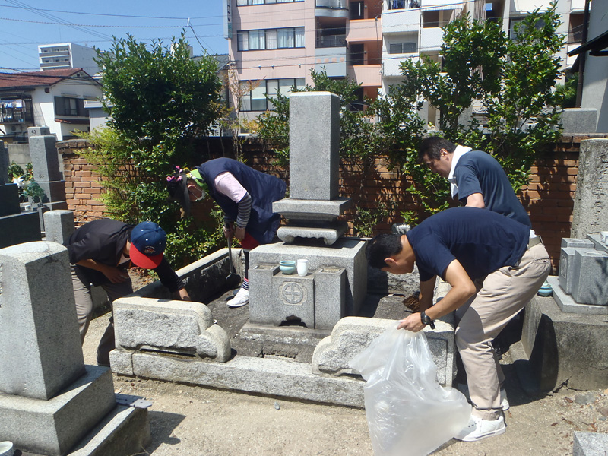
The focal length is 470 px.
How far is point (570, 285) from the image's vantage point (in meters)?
3.98

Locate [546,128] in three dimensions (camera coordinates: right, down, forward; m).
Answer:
(2.91, -1.19, 5.59)

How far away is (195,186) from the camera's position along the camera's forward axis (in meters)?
4.72

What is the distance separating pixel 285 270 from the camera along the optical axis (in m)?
4.04

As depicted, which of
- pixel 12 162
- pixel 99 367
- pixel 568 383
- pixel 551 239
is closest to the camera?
pixel 99 367

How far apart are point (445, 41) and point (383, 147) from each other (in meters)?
1.52

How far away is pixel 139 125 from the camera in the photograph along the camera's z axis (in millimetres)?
6578

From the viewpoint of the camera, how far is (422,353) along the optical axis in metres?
2.87

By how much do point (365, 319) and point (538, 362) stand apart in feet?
5.19

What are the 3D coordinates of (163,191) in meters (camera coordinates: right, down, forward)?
(-2.02, -0.52, 6.71)

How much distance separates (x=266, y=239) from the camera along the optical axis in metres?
4.89

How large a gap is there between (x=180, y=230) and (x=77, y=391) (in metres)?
4.39

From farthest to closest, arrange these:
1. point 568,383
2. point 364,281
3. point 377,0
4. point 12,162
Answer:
point 377,0 → point 12,162 → point 364,281 → point 568,383

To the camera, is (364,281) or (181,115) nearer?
(364,281)

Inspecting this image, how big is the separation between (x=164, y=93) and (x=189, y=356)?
13.3 ft

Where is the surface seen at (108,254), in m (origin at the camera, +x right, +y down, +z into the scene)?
(-1.54, 0.21, 3.67)

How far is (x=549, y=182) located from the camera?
6051mm

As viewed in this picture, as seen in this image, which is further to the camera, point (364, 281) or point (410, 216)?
point (410, 216)

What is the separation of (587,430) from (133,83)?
20.3 ft

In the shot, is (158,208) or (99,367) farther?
(158,208)

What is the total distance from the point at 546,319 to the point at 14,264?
372 centimetres

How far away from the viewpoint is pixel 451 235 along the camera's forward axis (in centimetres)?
294

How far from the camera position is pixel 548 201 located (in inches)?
240
